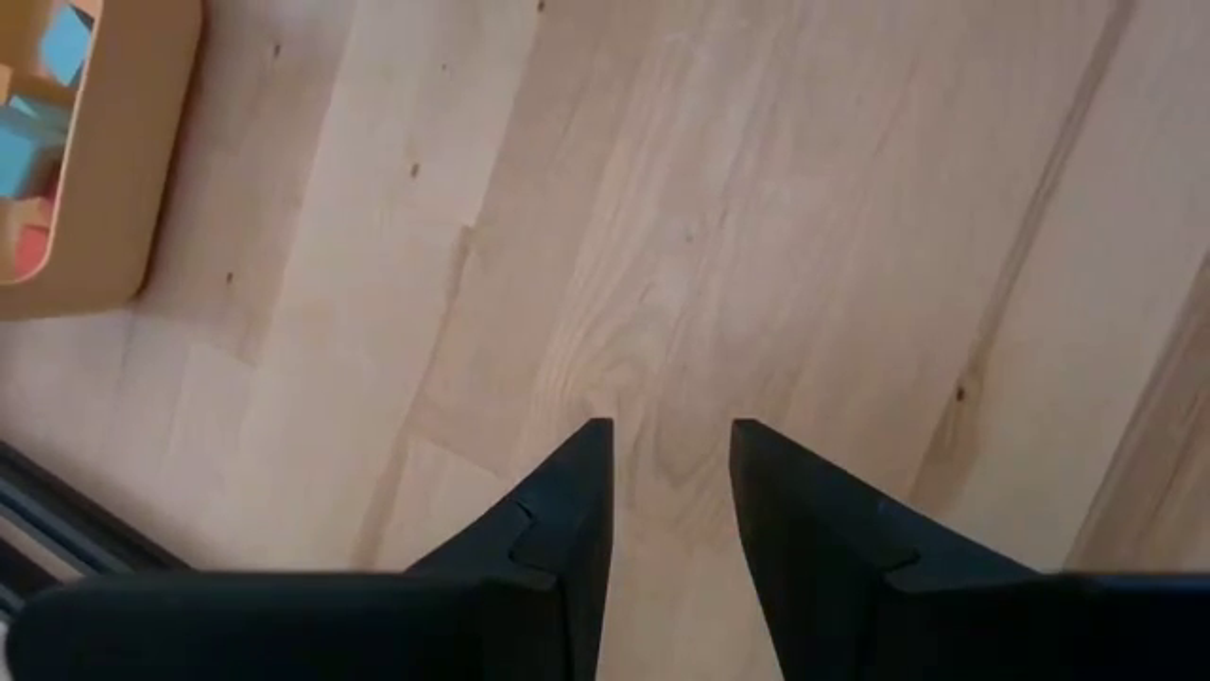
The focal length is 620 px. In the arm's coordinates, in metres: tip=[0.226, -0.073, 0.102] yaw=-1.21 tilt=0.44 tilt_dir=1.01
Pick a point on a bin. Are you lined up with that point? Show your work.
Bin: at (86, 171)
Spot straight below the gripper: (728, 398)
Offset right in the picture ≈ -0.275 m
Offset up in the picture ≈ 0.096 m
Picture right, in the arm's axes = (cos(yaw), sin(yaw)) = (cos(-1.21), sin(-1.21)) = (0.353, -0.936)
Picture up, in the arm's axes = (-sin(yaw), cos(yaw)) = (0.936, 0.353)
Move = offset right * picture right + offset up * picture up = -0.275 * (0.353, -0.936) + 0.096 * (0.936, 0.353) = (-0.007, 0.291) m
New position = tip + move = (0.226, -0.073) + (-0.007, 0.291) = (0.219, 0.218) m
Length of the move = sqrt((-0.007)^2 + 0.291^2) = 0.291 m
Lined up (within 0.02 m)? 0.291 >= 0.02, so no
